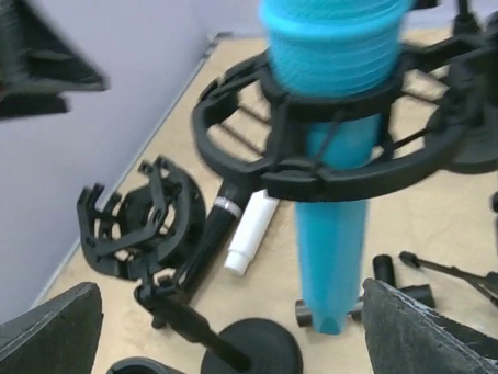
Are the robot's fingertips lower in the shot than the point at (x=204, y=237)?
Yes.
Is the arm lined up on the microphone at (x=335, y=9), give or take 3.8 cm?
no
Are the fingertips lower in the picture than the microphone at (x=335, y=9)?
Yes.
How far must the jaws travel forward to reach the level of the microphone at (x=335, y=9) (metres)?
0.051 m forward.
